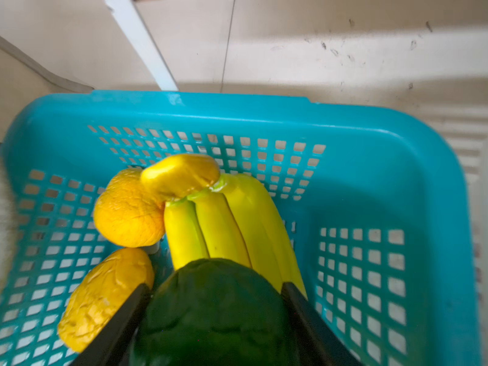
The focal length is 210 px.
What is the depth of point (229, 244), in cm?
14.5
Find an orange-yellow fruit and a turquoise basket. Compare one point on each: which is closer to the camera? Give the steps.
Orange-yellow fruit: pixel (128, 211), depth ≈ 16.1 cm
Turquoise basket: pixel (360, 174), depth ≈ 11.4 cm
Compare the depths: 11.4 < 16.1
Answer: turquoise basket
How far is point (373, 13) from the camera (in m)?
0.222
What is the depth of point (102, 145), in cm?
17.2
